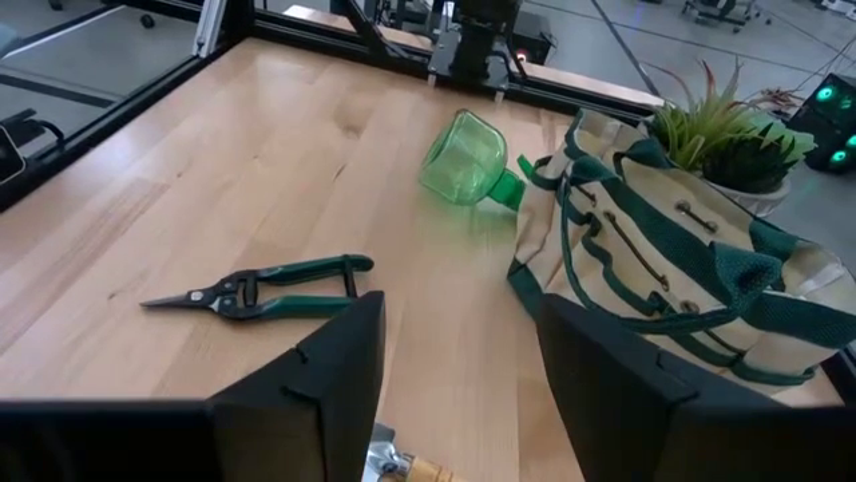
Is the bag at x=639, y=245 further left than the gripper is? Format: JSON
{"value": false}
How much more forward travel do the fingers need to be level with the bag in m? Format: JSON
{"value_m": 0.129}
